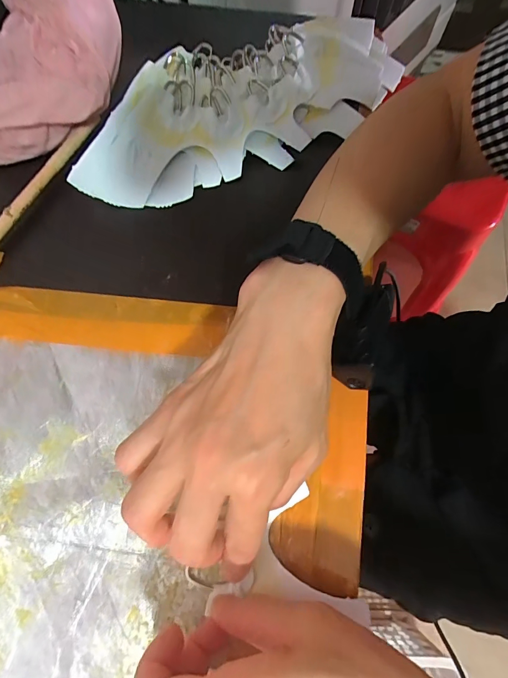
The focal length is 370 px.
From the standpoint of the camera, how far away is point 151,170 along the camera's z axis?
28.9cm

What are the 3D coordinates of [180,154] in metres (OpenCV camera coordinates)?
(-0.059, -0.148, 0.296)

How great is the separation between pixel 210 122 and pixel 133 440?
246mm

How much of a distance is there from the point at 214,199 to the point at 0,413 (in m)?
0.220

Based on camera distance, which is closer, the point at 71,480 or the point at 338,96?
the point at 71,480

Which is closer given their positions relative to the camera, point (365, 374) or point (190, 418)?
point (190, 418)

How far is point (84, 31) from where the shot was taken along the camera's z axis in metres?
0.301

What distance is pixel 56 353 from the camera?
0.838 ft

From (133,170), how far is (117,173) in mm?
13

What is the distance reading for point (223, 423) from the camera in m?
0.171

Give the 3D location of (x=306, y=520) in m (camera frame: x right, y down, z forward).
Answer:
(0.032, 0.111, 0.227)

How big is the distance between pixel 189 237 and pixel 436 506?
333mm

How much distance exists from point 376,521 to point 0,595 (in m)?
0.300

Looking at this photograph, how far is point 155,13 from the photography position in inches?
12.85

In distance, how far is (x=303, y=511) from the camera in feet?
0.753

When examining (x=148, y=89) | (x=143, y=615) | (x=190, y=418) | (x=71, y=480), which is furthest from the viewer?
(x=148, y=89)

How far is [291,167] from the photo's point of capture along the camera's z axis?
1.017ft

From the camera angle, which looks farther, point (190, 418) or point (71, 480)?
point (71, 480)

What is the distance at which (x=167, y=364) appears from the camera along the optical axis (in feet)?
0.835

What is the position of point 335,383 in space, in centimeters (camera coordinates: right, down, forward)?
(5.4, 2.9, 24.3)

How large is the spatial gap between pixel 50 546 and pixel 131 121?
29.7 centimetres

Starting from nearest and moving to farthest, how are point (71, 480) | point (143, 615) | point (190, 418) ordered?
point (190, 418) < point (143, 615) < point (71, 480)

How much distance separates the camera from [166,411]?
0.192 m
